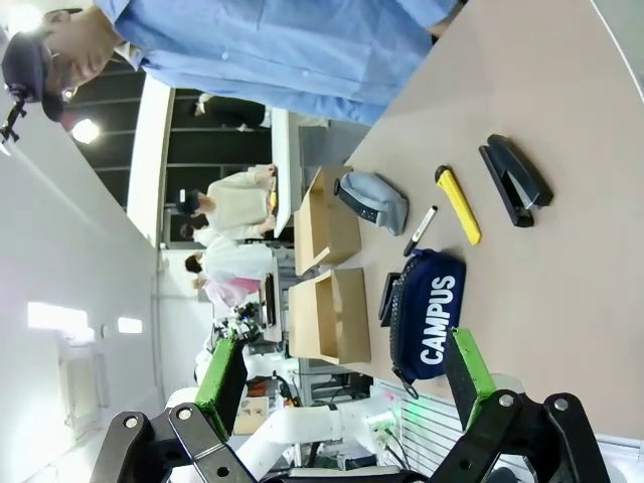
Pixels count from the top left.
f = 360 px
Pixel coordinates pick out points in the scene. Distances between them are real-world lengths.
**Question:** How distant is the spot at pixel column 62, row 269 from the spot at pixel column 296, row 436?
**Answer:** 247.1cm

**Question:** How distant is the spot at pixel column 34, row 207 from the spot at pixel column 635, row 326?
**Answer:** 281.6cm

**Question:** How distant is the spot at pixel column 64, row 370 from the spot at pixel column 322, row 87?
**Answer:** 280.0cm

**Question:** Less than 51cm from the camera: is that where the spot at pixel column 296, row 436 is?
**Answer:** No

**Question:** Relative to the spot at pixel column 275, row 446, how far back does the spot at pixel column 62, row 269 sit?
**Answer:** 143.8cm

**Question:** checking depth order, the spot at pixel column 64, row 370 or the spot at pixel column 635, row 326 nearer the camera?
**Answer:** The spot at pixel column 635, row 326

